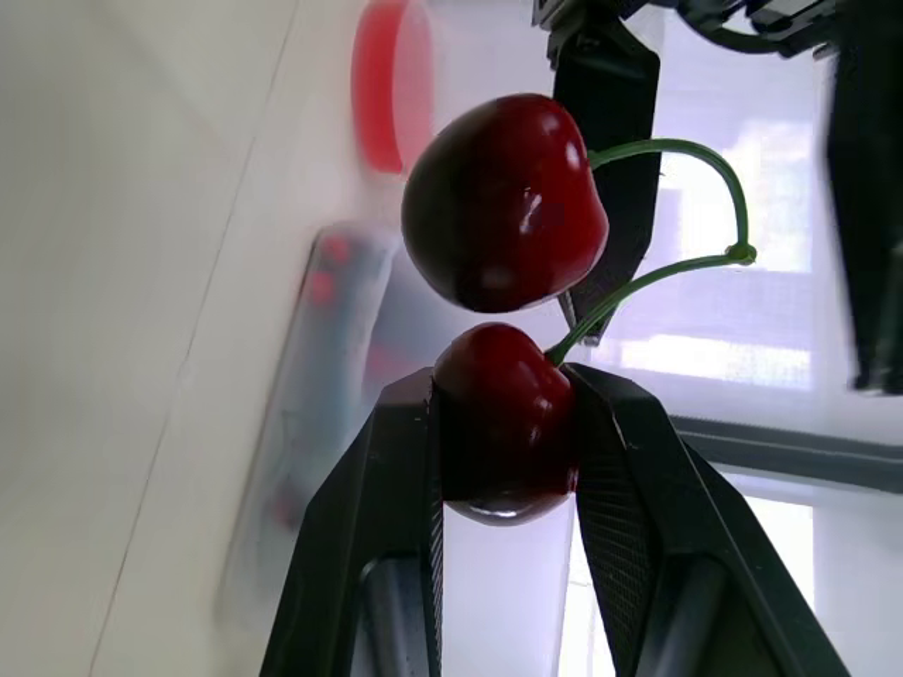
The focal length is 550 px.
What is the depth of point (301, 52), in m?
0.39
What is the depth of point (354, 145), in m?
0.51
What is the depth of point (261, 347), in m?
0.39
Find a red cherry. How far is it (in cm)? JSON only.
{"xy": [502, 215], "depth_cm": 8.0}
